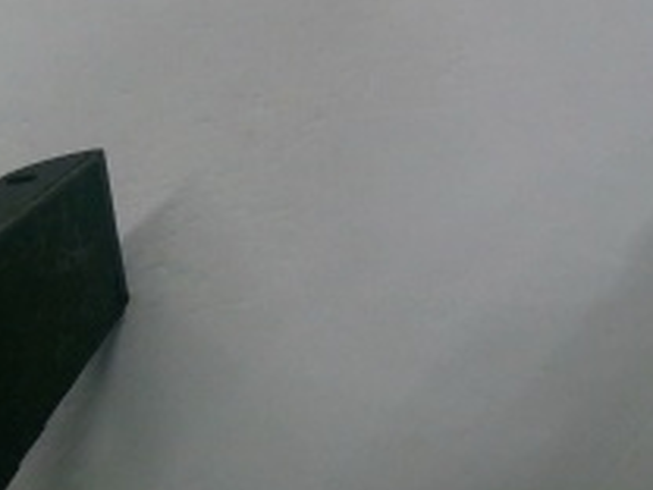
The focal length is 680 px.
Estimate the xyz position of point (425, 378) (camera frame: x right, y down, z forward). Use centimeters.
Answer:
(1.4, 1.8, 9.5)

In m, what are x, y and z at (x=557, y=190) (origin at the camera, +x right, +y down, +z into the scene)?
(0.036, -0.009, 0.103)

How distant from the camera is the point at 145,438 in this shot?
9.5 cm

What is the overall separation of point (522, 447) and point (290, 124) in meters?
0.060

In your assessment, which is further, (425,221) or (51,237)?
(425,221)

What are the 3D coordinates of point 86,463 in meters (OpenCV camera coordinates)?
(-0.031, 0.028, 0.095)

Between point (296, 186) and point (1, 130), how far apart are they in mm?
48

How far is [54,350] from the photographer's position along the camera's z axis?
3.06 inches

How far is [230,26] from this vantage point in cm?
11.7

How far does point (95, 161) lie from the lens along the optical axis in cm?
8.5

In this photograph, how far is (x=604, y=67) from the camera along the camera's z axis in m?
0.109

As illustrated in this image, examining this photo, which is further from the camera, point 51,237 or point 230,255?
point 230,255

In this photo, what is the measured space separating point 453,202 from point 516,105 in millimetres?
21

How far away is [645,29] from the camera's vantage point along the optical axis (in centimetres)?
11.2

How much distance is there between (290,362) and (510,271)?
0.112ft

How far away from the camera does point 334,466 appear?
0.092 meters

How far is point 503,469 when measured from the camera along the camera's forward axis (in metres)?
0.090

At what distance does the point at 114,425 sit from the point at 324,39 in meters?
0.068

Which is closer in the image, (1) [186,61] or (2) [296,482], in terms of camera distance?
(2) [296,482]

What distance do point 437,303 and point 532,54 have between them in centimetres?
4.7

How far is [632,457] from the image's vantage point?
0.292 feet
